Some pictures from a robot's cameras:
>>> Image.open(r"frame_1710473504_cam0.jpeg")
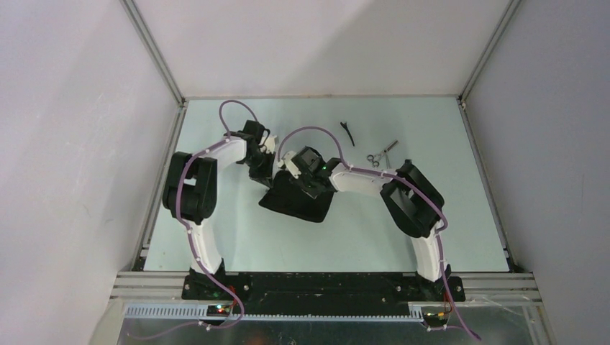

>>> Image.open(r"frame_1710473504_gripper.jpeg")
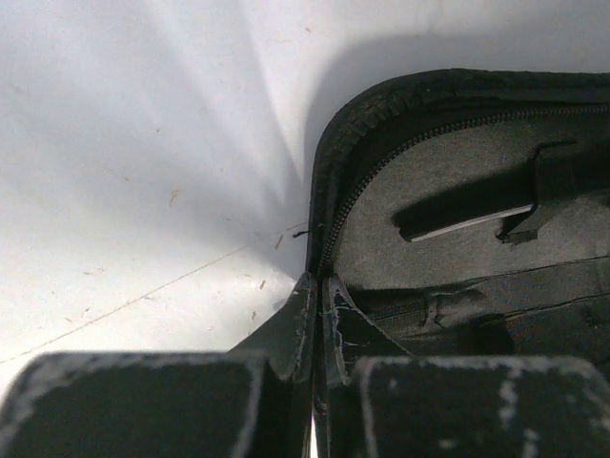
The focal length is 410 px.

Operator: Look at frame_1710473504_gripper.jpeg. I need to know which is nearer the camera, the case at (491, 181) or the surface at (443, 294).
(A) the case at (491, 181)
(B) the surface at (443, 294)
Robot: (A)
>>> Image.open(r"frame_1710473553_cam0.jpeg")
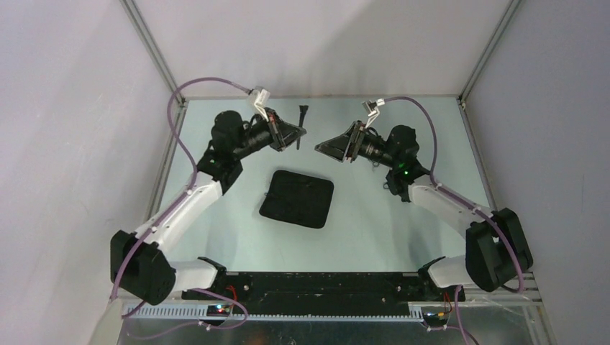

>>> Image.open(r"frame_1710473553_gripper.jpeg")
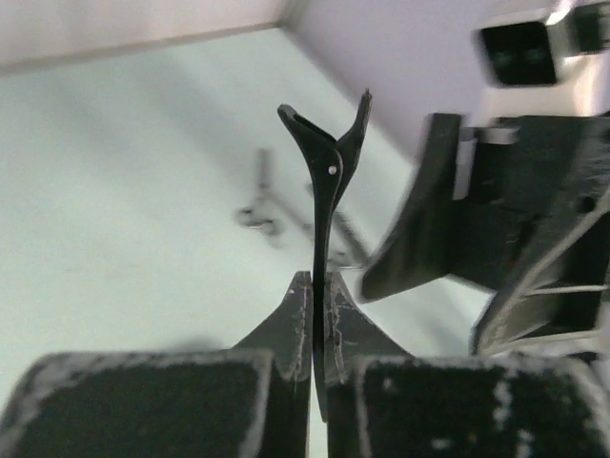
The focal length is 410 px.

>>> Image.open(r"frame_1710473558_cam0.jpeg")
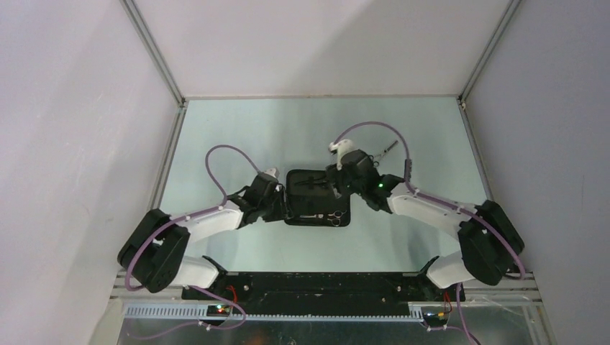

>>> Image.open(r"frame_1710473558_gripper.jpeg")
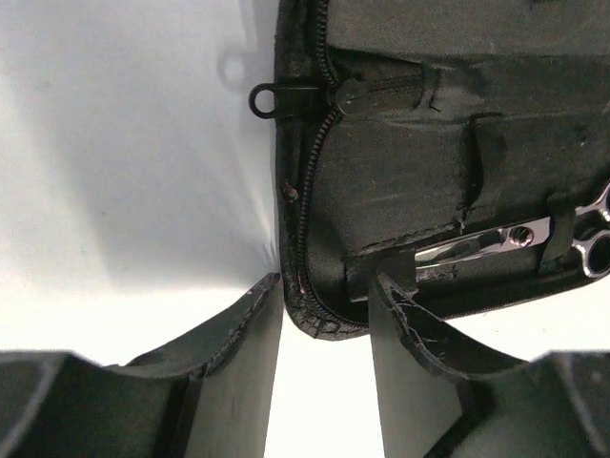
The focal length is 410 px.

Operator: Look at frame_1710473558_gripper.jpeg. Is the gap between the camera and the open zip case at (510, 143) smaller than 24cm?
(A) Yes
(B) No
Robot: (A)
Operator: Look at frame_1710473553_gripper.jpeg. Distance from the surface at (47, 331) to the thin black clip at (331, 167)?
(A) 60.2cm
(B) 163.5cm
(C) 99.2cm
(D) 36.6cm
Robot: (D)
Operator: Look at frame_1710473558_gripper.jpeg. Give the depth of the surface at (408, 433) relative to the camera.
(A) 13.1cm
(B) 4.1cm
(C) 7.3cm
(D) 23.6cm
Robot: (C)
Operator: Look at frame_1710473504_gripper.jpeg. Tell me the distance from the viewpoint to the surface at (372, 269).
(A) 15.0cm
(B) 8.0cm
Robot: (A)
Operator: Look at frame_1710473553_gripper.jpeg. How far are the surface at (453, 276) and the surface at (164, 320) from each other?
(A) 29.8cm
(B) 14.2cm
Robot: (A)
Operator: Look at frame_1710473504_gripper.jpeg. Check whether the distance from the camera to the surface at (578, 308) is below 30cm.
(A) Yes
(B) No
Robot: (A)
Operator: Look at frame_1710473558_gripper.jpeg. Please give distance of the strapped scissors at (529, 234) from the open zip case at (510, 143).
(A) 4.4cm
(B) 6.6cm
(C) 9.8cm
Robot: (A)
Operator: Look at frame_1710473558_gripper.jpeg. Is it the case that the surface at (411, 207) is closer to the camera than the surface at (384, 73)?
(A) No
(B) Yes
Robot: (A)
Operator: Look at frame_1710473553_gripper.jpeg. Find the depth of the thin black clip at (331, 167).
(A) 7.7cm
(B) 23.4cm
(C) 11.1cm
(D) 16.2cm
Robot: (C)
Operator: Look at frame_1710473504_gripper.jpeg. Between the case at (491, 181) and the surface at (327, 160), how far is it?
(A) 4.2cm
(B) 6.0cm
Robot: (B)
